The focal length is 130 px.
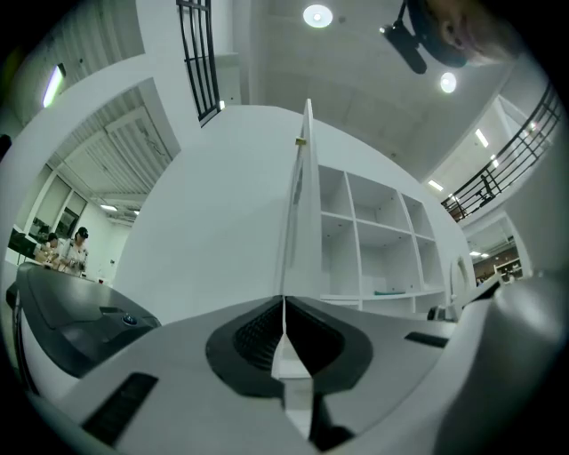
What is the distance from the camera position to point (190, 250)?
66.4cm

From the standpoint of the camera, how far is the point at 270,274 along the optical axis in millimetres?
664

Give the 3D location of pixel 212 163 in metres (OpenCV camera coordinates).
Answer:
(-0.573, -0.546, 0.972)

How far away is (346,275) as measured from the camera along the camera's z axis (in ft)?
1.691

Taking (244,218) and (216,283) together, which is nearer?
(216,283)

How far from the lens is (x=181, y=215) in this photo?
74.6 centimetres

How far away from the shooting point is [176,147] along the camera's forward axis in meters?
1.028

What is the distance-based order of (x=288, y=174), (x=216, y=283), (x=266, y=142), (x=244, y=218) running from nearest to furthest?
(x=216, y=283), (x=244, y=218), (x=288, y=174), (x=266, y=142)

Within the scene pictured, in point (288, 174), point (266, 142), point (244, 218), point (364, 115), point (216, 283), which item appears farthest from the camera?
point (364, 115)

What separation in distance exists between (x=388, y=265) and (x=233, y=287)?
900 millimetres

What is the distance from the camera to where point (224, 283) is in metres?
0.615

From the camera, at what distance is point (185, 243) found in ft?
2.213

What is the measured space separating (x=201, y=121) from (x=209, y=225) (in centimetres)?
165.0

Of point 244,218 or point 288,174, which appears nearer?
point 244,218

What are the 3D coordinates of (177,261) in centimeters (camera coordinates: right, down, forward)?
(-58.4, 18.2, 62.6)

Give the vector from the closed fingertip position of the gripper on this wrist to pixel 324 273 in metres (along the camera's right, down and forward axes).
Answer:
(0.208, 0.173, 0.540)

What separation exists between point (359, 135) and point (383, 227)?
5.004 m

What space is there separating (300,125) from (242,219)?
57.51 inches

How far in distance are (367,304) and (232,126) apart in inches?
79.74

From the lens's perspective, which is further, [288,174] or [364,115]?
[364,115]

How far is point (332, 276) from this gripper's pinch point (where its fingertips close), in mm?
611

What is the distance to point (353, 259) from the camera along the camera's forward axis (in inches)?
19.15

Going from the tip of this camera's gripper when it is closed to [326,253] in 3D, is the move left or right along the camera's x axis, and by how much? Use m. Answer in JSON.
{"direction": "right", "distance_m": 0.229}

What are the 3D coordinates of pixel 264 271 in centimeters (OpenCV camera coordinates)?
(-9.2, 21.8, 66.7)

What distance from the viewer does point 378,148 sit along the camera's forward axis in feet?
12.703

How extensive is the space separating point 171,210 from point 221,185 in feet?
1.287

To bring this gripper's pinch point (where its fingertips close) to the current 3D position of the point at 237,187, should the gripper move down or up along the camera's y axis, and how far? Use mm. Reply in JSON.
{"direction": "up", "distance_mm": 337}
